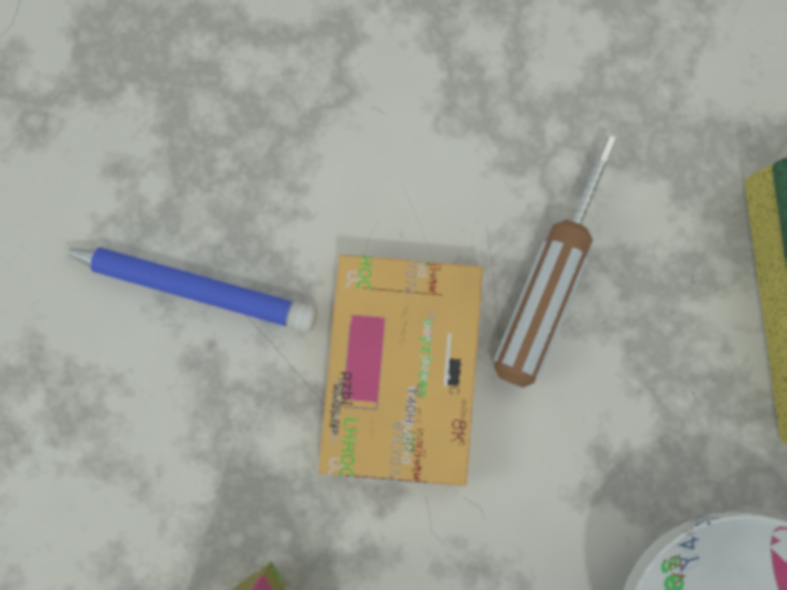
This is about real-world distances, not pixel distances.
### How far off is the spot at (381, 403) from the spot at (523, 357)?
2 inches

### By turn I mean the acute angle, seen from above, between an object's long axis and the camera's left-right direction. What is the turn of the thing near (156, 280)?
16 deg

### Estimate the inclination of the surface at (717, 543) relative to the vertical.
53 deg

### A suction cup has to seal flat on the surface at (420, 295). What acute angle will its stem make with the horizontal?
90 deg

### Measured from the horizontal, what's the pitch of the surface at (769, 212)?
88 deg

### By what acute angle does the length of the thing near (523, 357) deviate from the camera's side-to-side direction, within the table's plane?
67 deg

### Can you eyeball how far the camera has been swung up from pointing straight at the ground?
6 deg

